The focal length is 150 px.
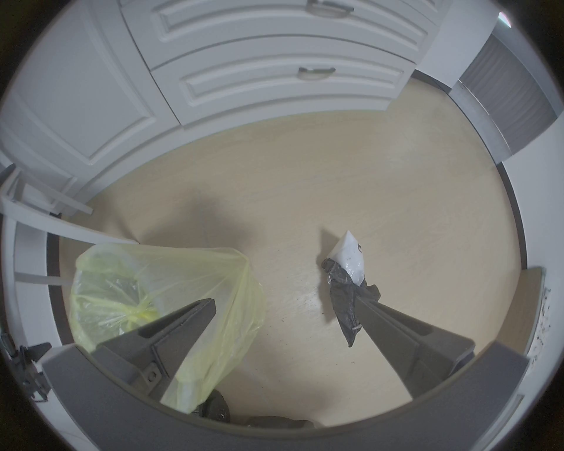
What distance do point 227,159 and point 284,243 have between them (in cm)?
29.1

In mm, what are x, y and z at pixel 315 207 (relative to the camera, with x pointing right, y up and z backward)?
(85, 48, -382)

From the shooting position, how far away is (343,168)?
16.23 inches

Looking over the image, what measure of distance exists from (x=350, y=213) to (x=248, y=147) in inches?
13.72

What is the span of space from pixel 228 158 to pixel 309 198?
0.859ft

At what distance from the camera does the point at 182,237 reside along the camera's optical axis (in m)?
0.354

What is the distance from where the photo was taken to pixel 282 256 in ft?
1.158

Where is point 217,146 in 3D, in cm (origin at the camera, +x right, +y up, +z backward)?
(-20.1, 24.5, -41.7)

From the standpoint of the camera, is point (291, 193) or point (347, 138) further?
point (347, 138)

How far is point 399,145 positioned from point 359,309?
0.660m

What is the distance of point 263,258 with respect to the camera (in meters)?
0.351

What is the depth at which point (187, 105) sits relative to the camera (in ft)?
0.951

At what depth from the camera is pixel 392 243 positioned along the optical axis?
36.6 centimetres

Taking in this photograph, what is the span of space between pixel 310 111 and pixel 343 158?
0.222 m

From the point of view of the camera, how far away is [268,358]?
0.960 ft

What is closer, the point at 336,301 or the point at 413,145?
the point at 336,301

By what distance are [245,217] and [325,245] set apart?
0.210 metres

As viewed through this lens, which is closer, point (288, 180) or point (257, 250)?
point (257, 250)

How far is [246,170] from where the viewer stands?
400 millimetres

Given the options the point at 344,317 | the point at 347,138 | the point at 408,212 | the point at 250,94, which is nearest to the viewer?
the point at 344,317

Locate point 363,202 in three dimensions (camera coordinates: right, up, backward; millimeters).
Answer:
(227, 65, -390)

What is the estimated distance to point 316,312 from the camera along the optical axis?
0.324 m

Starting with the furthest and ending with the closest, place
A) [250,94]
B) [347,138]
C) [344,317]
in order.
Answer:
[347,138] > [250,94] > [344,317]
